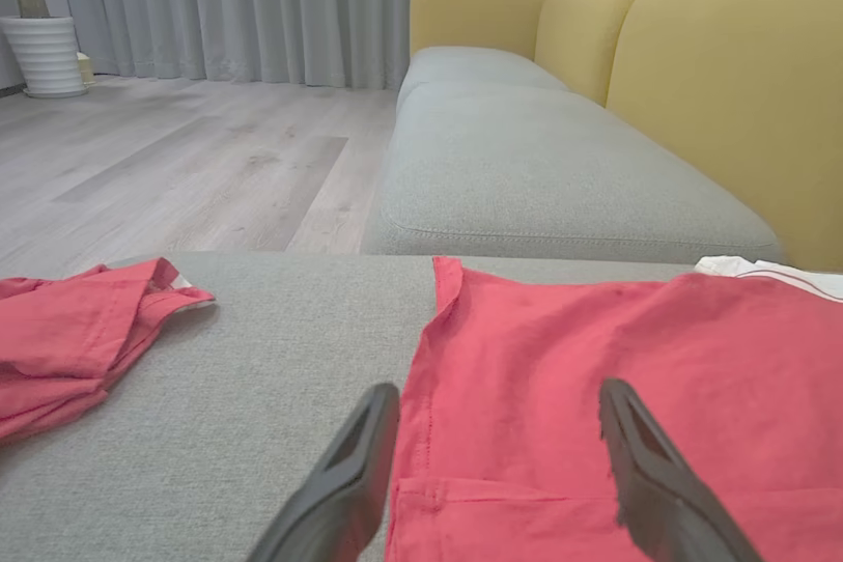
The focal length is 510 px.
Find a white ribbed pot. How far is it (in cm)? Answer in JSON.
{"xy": [41, 36], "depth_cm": 236.2}
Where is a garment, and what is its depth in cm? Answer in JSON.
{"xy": [807, 373], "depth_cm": 30.5}
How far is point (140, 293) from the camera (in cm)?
30.0
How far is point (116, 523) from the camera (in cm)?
20.4
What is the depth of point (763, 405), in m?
0.280
